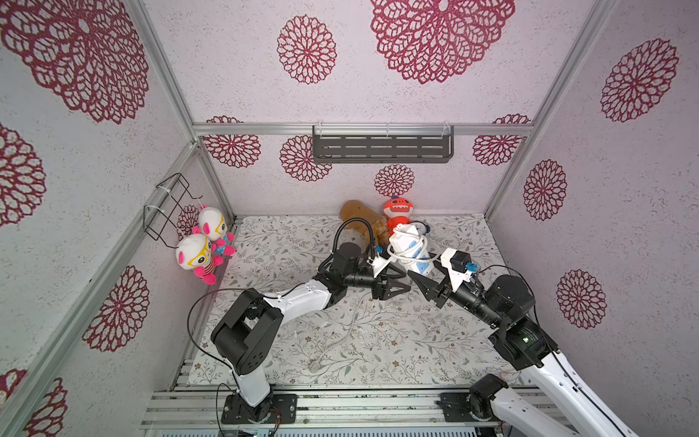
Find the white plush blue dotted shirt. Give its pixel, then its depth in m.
(213, 225), 0.944 m
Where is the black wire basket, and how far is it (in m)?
(173, 191), 0.820 m
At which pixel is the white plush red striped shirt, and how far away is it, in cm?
(194, 252), 86.4 cm
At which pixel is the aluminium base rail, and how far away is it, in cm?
(415, 410), 76.7 cm
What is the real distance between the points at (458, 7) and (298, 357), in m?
1.085
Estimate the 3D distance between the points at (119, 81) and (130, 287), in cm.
51.3
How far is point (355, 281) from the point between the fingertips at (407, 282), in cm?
15.3
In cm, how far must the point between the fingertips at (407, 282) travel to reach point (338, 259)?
22.5
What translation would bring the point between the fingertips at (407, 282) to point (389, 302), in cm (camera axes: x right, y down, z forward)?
-2.0, 10.1, 20.5
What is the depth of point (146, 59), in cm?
75.5
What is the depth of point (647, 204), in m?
0.612
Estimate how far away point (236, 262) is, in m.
1.086
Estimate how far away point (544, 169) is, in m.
0.932
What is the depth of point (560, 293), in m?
0.872
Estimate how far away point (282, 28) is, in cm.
74.2
